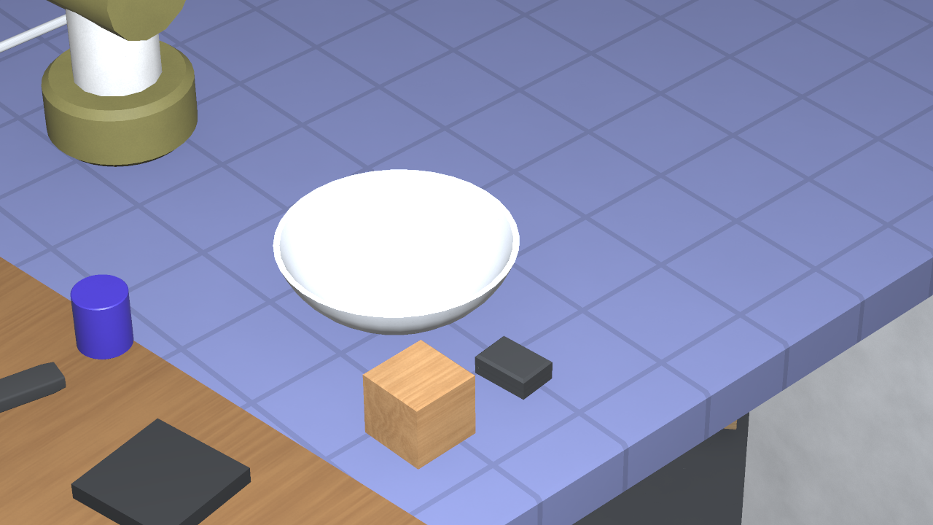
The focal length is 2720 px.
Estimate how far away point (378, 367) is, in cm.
121.3
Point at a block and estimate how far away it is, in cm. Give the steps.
Pixel: (513, 367)
Opposite edges: (483, 350), (543, 383)
Size in the image = √((543 - 483)² + (383 - 350)²) = 68 px
Actual size ≈ 3.2 cm
Distance = focal length × actual size / size in the image = 2720 × 3.2 / 68 = 128.0 cm
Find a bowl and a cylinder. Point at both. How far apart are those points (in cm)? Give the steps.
Bowl: pixel (396, 250), depth ≈ 133.4 cm
Cylinder: pixel (102, 316), depth ≈ 125.9 cm
Offset across the image ≈ 13.8 cm
Depth offset = 133.4 - 125.9 = 7.5 cm
Total distance = √(offset across the image² + depth offset²) = √(13.8² + 7.5²) = 15.7 cm
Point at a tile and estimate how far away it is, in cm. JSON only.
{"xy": [161, 480], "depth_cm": 119.5}
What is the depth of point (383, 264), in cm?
132.5
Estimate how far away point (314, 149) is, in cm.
141.0
